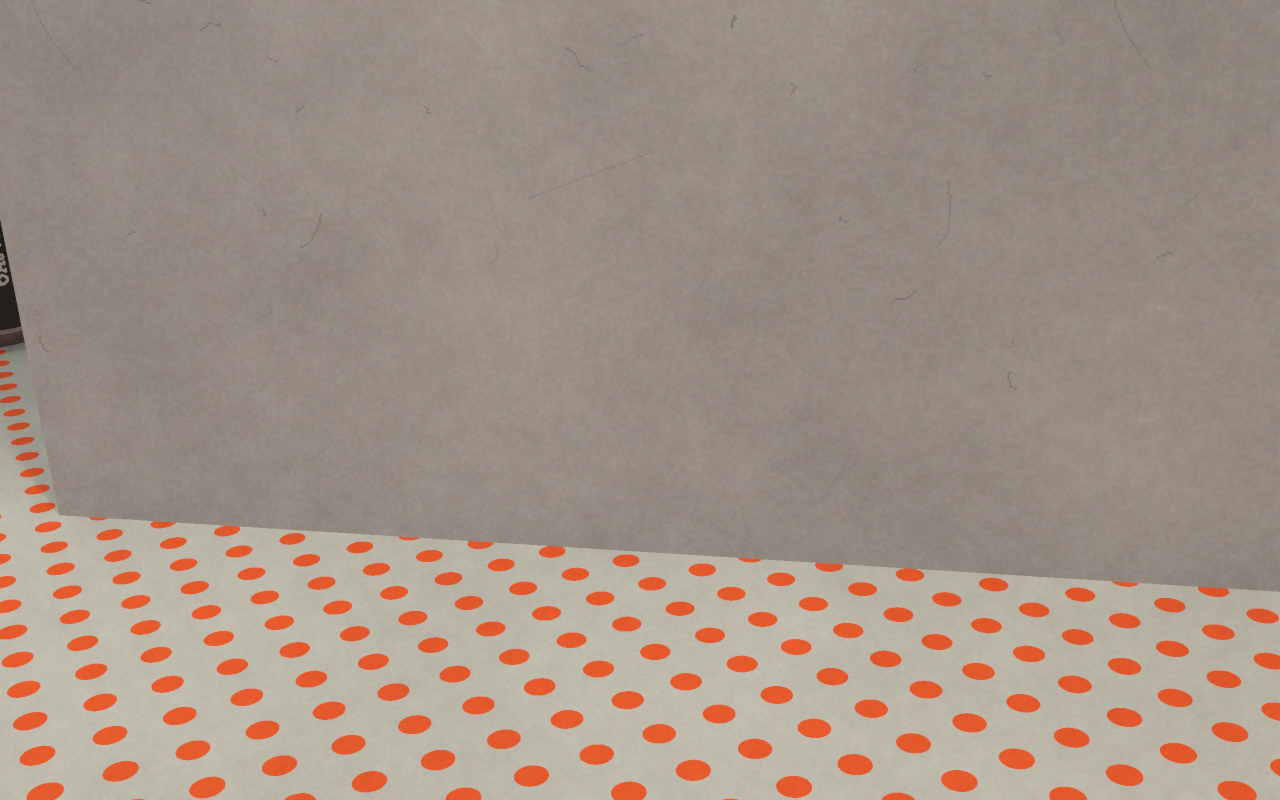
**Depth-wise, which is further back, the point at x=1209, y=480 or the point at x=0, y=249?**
the point at x=0, y=249

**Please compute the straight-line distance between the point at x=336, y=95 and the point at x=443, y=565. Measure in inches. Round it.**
3 inches

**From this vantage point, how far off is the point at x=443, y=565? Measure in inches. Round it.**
8 inches

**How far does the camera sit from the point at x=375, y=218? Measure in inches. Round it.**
8 inches

